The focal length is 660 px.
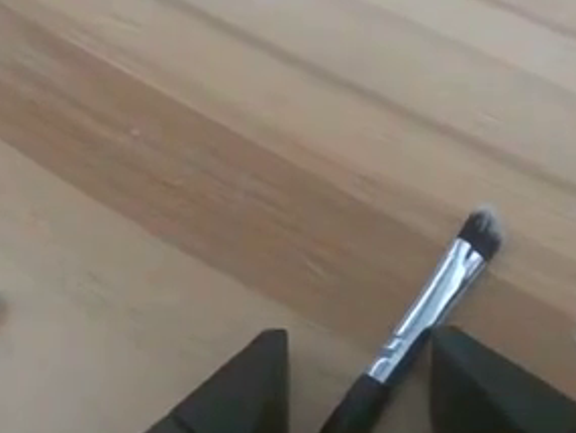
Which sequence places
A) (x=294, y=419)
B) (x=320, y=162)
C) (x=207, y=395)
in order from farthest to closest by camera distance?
(x=320, y=162) → (x=294, y=419) → (x=207, y=395)

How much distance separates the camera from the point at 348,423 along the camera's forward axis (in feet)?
0.33

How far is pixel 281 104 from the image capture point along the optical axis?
129 millimetres

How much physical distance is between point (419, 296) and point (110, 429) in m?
0.05

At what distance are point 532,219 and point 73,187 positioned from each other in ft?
0.27

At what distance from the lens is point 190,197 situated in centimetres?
12.0

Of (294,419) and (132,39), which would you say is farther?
(132,39)

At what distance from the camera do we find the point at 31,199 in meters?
0.12

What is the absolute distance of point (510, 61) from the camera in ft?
0.43

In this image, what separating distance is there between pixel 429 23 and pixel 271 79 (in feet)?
0.12

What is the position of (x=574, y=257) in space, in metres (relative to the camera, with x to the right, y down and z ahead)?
(0.049, 0.007, 0.110)

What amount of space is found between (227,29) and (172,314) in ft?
0.20

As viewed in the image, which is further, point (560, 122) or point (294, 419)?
point (560, 122)

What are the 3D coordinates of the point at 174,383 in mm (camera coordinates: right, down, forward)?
(-18, 27, 105)

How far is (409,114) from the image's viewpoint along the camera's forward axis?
0.413ft

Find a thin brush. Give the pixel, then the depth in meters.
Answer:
[419,334], 0.106 meters

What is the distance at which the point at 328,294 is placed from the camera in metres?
0.11

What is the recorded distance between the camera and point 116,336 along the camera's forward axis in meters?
0.11
